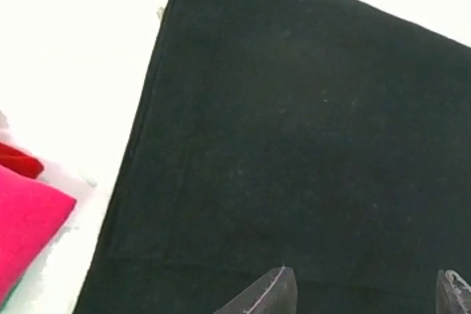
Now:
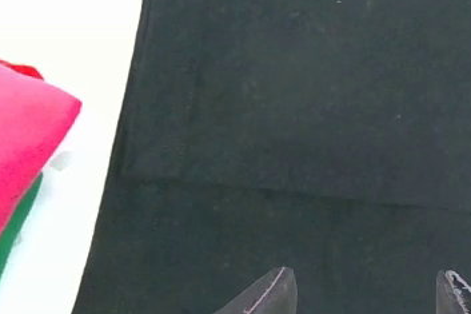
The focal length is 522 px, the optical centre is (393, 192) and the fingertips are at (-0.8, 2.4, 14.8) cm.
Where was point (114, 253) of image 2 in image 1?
out of view
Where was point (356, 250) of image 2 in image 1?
out of view
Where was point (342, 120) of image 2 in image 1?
[320, 208]
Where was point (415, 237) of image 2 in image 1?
out of view
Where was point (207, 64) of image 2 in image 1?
[197, 154]
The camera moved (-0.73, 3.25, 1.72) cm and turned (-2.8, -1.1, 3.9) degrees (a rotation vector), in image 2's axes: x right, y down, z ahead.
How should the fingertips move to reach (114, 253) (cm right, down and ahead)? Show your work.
Match in image 1: out of view, so can't triangulate
Depth by eye ≈ 22.6 cm
Right of the camera = (x - centre x) * depth / focal length = (114 - 393) * 22.6 / 522 = -12.1 cm
Down from the camera = (y - centre y) * depth / focal length = (253 - 192) * 22.6 / 522 = 2.6 cm
From the fingertips = (right, down, depth) - fingertips = (-12.1, 2.6, 22.6) - (-0.8, 2.4, 14.8) = (-11.3, 0.2, 7.8) cm
Between the fingers? no
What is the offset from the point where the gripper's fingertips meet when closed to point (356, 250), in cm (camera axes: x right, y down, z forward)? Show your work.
Match in image 1: out of view, so can't triangulate
Depth by eye ≈ 26.6 cm
Right of the camera = (x - centre x) * depth / focal length = (356 - 393) * 26.6 / 522 = -1.9 cm
Down from the camera = (y - centre y) * depth / focal length = (250 - 192) * 26.6 / 522 = 3.0 cm
From the fingertips = (right, down, depth) - fingertips = (-1.9, 3.0, 26.6) - (-0.8, 2.4, 14.8) = (-1.1, 0.6, 11.8) cm
Between the fingers? no
